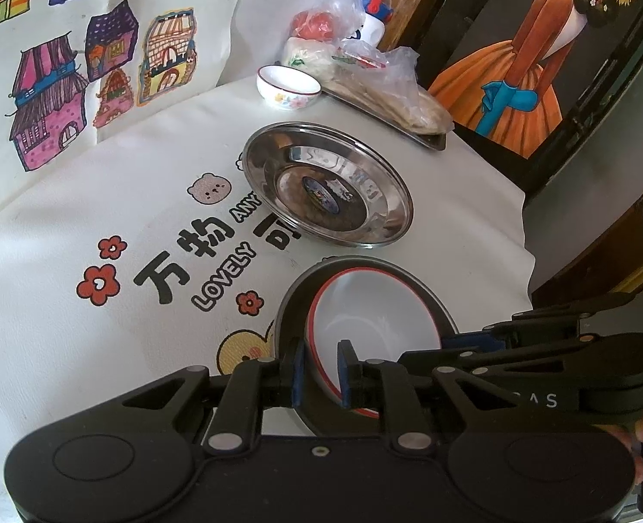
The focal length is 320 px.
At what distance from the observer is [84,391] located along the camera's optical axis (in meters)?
0.14

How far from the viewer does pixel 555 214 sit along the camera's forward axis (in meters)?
1.28

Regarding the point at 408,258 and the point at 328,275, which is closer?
the point at 328,275

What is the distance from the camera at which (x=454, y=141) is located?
21.95 inches

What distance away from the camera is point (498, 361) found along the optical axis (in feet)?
0.41

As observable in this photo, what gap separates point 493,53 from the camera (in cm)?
70.8

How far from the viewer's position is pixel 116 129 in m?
0.26

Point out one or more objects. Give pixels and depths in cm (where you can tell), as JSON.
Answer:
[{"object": "small floral bowl", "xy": [287, 85]}, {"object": "shiny steel plate", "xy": [327, 183], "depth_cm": 31.4}, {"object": "metal tray", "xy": [429, 139], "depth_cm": 47.5}, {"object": "dark metal plate", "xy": [293, 301], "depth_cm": 17.0}, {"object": "white printed cloth", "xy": [100, 231], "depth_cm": 20.1}, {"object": "painting", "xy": [524, 68], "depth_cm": 74.0}]

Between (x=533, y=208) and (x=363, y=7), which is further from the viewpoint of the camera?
(x=533, y=208)

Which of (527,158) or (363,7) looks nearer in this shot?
(363,7)

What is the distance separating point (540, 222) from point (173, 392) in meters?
1.76

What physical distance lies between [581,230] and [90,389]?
5.168ft

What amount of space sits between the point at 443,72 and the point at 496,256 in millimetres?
685

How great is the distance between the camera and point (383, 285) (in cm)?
19.8

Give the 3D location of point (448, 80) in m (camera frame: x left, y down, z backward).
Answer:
(-0.375, -0.537, -0.796)

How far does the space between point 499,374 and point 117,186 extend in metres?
0.29

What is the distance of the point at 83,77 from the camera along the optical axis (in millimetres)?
182

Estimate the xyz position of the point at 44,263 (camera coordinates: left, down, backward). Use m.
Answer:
(0.197, 0.000, -0.167)
